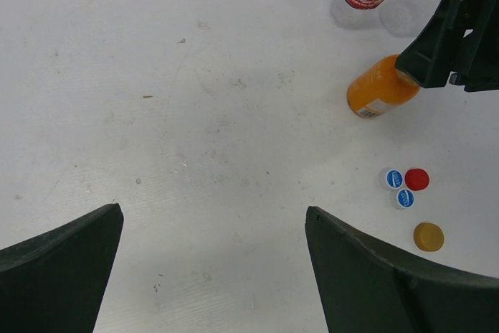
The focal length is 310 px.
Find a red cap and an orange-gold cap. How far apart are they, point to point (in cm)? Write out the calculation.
Red cap: pixel (416, 176), depth ~ 44.3 cm
Orange-gold cap: pixel (429, 236), depth ~ 43.1 cm
Difference in the image plane ~ 8.5 cm
Depth difference = 44.3 - 43.1 = 1.2 cm
Total distance = sqrt(difference in the image plane**2 + depth difference**2) = sqrt(8.5**2 + 1.2**2) = 8.6 cm
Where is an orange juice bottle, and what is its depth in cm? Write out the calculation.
Pixel: (384, 87)
Edges: (367, 71), (392, 108)
Apparent size = sqrt((392 - 367)**2 + (108 - 71)**2) = 45 px
Physical size ~ 5.8 cm
Depth = focal length * physical size / apparent size = 310 * 5.8 / 45 = 40.0 cm
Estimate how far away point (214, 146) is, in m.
0.407
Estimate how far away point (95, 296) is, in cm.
12.0
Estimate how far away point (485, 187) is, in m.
0.471
